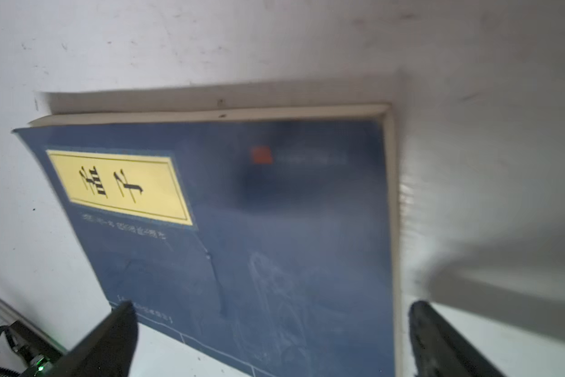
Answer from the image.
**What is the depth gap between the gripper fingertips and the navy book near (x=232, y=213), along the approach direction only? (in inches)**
~1.1 inches

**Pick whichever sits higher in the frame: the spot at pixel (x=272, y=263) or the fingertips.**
The spot at pixel (x=272, y=263)

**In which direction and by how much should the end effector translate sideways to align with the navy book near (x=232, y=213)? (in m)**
Left by 0.016 metres

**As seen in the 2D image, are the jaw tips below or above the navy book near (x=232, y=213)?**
Below

